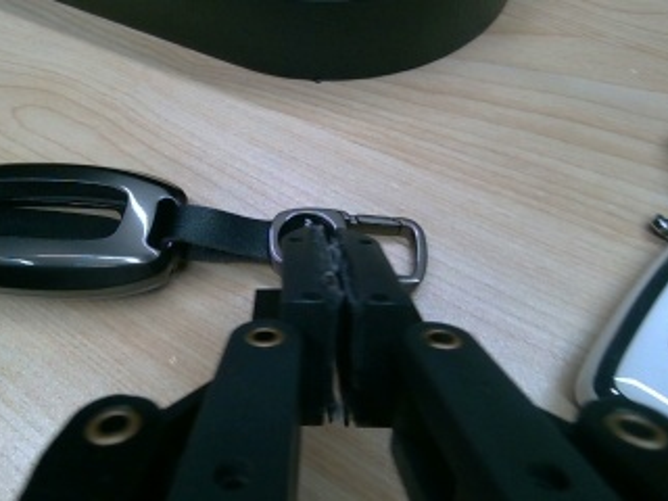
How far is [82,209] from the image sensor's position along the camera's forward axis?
120 millimetres

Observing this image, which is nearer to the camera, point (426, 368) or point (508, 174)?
point (426, 368)

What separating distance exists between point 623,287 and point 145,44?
18.3cm

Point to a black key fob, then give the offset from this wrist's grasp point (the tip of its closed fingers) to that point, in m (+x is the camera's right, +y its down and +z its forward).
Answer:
(30, 224), offset (-0.080, -0.016, 0.003)

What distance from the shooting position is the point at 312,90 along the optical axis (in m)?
0.162

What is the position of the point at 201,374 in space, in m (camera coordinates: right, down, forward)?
(-0.034, 0.031, 0.112)

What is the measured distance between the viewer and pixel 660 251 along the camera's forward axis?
13.3 cm

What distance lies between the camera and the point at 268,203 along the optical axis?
13.8 cm

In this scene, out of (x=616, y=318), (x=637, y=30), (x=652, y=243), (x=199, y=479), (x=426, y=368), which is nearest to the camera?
(x=199, y=479)

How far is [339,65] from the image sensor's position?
0.520ft

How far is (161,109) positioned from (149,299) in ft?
0.244

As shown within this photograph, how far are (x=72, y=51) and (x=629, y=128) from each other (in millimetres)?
205

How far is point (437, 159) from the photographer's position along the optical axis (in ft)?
0.484

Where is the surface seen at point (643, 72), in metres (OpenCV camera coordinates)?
(0.107, -0.062, 0.168)

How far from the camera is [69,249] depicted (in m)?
0.109

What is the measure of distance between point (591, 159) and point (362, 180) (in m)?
0.071

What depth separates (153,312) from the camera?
12.0 cm

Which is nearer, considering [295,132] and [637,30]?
[295,132]
